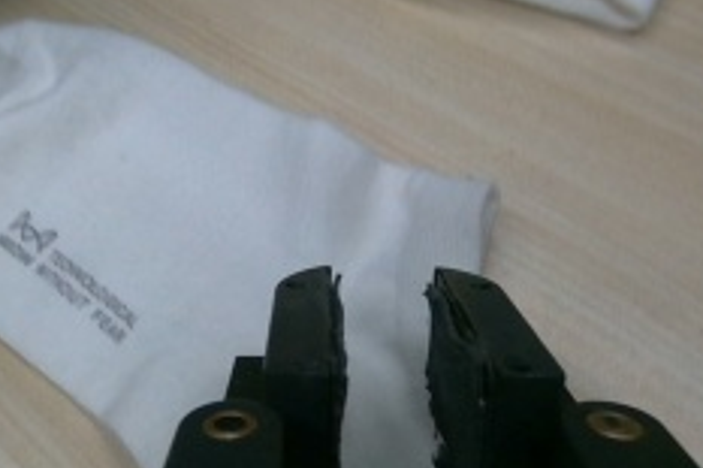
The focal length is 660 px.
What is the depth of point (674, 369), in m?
0.12
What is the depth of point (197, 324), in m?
0.14
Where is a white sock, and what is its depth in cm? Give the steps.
Location: (107, 197)
Edge pixels: (81, 405), (342, 137)
Span in pixels = sqrt((342 - 81)**2 + (405 - 137)**2) = 374 px
True span ~ 8.1 cm
Depth = focal length * true span / span in pixels = 660 * 8.1 / 374 = 14.3 cm
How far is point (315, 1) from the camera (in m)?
0.18
